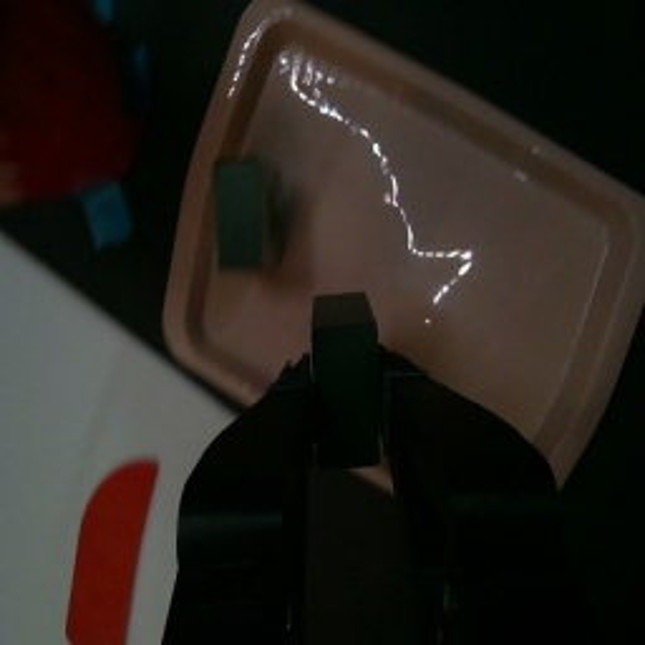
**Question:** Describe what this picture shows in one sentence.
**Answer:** A dark gripper holds a dark block over a pinkish tray that has a green block in it, with a white surface and a red shape at the lower left.

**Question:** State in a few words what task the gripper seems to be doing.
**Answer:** Placing blocks in a tray

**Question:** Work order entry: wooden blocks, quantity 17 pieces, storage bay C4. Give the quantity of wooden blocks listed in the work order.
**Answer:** 17 pieces

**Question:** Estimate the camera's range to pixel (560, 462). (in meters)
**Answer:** I'd estimate 0.194 m.

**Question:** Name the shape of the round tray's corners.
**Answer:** The tray isn't round; it's rectangular with rounded corners.

